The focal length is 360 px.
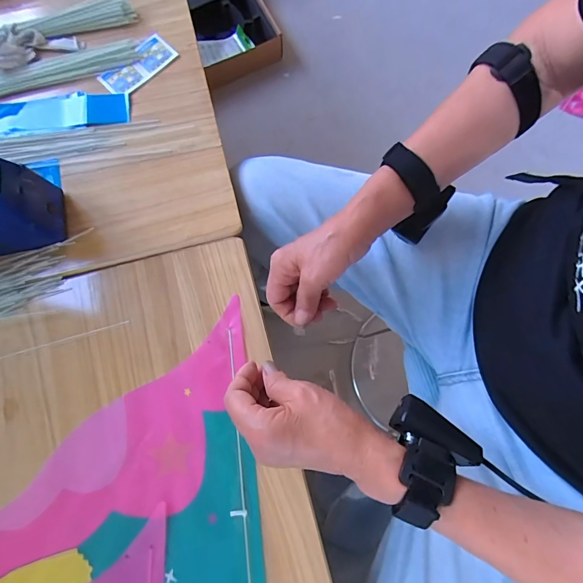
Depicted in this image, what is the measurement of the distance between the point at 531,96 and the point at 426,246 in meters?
0.161

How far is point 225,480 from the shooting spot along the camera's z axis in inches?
14.58

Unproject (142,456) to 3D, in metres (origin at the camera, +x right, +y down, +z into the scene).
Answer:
(-0.154, 0.171, 0.370)

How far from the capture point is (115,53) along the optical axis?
46.6 centimetres

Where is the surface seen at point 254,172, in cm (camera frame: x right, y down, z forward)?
(-4.6, -14.9, 45.0)

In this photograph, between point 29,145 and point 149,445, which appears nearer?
point 149,445

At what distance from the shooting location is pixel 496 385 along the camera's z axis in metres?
0.329

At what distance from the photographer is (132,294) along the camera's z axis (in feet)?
1.348

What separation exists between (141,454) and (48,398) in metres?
0.120

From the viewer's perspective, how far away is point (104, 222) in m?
0.423

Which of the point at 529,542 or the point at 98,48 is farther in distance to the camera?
the point at 98,48

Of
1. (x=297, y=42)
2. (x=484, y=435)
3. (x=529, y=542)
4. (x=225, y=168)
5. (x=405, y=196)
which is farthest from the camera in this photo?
(x=297, y=42)

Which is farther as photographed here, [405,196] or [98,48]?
[98,48]

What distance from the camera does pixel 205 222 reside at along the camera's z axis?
42.7 centimetres

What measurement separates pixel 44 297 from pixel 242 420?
0.944 feet

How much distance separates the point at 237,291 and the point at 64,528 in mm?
294

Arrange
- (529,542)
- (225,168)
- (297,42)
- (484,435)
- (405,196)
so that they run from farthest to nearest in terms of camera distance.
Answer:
(297,42) > (225,168) > (484,435) > (405,196) > (529,542)

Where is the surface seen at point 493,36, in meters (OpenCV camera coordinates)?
(0.676, -0.856, 1.203)

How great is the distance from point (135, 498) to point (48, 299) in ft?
0.779

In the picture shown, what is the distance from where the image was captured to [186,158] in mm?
444

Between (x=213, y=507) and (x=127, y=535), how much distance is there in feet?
0.289

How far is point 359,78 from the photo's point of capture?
3.535ft

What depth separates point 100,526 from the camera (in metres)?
0.362
